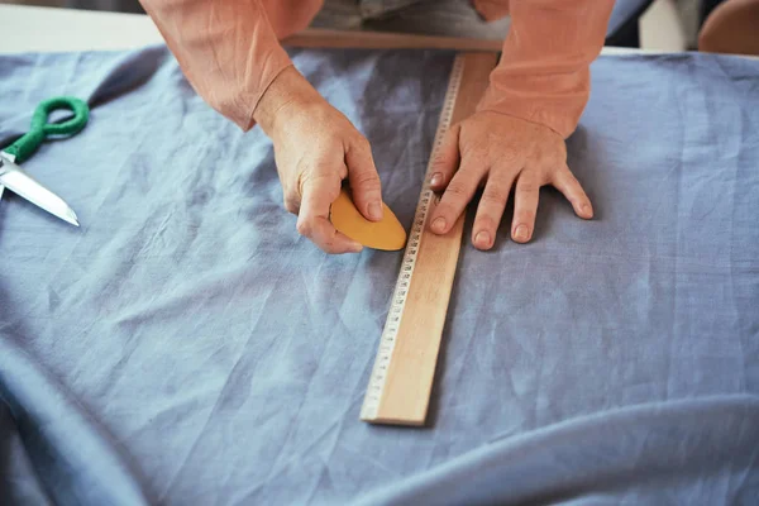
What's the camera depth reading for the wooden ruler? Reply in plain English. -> I'd say 34.3 inches.
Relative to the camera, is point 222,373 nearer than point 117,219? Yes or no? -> Yes
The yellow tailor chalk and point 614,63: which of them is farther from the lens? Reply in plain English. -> Point 614,63, it's more distant.
